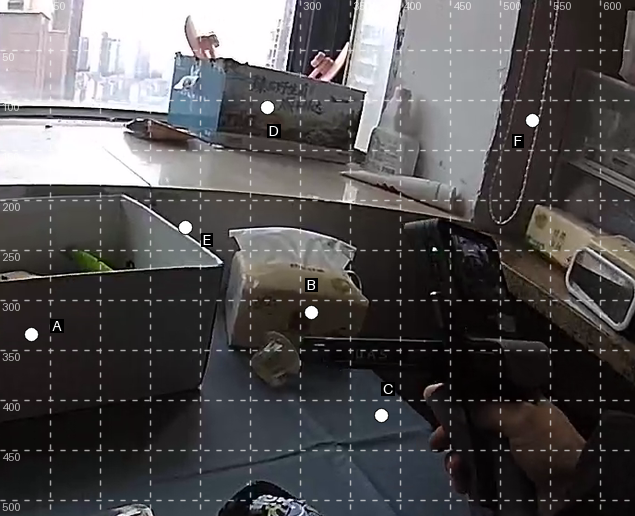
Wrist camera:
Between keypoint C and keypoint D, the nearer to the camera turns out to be keypoint C.
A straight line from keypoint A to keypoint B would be 29.5 cm long.
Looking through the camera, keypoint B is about 58.5 cm away.
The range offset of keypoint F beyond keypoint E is 24.5 cm.
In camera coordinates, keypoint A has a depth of 36.3 cm.
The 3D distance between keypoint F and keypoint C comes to 62.0 cm.
